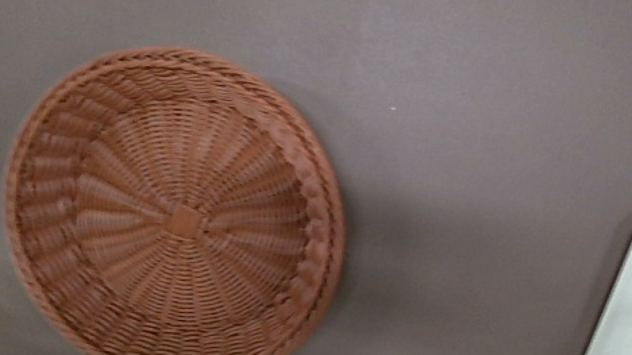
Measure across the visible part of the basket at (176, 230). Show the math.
Physical size ≈ 28.8 cm
Edge pixels: (6, 217), (342, 217)
Apparent size = 342 − 6 = 336 px
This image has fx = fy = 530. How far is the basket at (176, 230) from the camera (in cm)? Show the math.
Depth = focal length × physical size / apparent size = 530 × 28.8 / 336 = 45.4 cm
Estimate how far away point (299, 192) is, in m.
0.471
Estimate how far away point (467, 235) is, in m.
0.487
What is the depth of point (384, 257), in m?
0.495
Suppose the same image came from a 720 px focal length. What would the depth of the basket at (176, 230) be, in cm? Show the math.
Depth = focal length × physical size / apparent size = 720 × 28.8 / 336 = 61.7 cm
